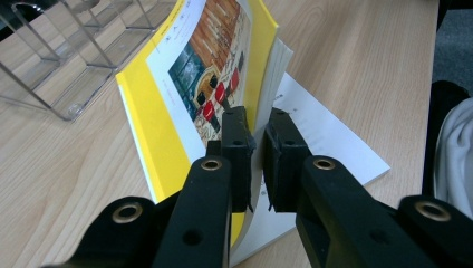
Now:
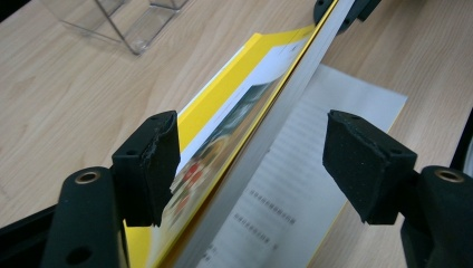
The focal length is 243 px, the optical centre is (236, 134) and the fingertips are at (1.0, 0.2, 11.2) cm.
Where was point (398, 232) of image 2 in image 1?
out of view
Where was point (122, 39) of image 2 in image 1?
[49, 109]
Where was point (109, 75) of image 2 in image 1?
[36, 147]
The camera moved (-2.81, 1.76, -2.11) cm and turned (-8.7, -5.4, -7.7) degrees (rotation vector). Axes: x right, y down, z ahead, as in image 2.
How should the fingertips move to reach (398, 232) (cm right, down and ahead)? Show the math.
Same point in image 1: out of view, so can't triangulate
Estimated depth ≈ 15.0 cm
Right of the camera ≈ 10.1 cm
Down from the camera ≈ 6.2 cm
From the fingertips = (right, down, depth) - fingertips = (10.1, 6.2, 15.0) - (1.0, 0.2, 11.2) = (9.1, 6.0, 3.8) cm
Between the fingers? no
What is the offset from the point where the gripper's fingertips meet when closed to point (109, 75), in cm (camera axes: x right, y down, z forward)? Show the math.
Same point in image 1: (36, 147)
Lens distortion: small
Without the rotation = (36, 147) rotated by (8.7, 5.4, 7.7) degrees = (72, 86)
Parallax in x = 72 - 109 = -37 px
Pixels from centre = 72 - 236 = -164 px
Depth = (focal length × move right - pixels from centre × move ahead) / parallax = (243 × (-2.81) - (-164) × (-2.11)) / (-37) = (-682.83 - 346.04) / (-37) = -1028.87 / (-37) = 27.8 cm
Right of the camera = (x - centre x) × depth / focal length = (109 - 236) × 27.8 / 243 = -14.5 cm
Down from the camera = (y - centre y) × depth / focal length = (75 - 134) × 27.8 / 243 = -6.7 cm
From the fingertips = (right, down, depth) - fingertips = (-14.5, -6.7, 27.8) - (1.0, 0.2, 11.2) = (-15.5, -6.9, 16.6) cm
Between the fingers? no
